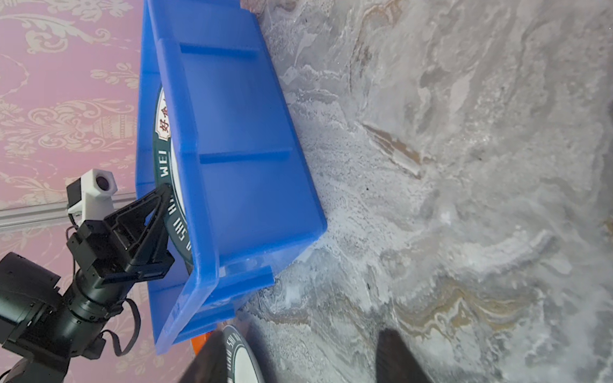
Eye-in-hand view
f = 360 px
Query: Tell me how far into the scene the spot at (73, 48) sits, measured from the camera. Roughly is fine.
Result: 48 centimetres
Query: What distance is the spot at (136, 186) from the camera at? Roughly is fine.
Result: 56 centimetres
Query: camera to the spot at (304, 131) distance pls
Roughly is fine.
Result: 28 centimetres
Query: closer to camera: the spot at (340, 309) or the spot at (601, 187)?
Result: the spot at (601, 187)
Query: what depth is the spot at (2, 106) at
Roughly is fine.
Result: 54 centimetres
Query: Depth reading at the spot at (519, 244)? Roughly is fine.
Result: 15 centimetres
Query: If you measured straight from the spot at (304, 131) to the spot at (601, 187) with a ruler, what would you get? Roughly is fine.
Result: 19 centimetres
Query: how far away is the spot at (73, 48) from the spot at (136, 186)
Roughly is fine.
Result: 21 centimetres
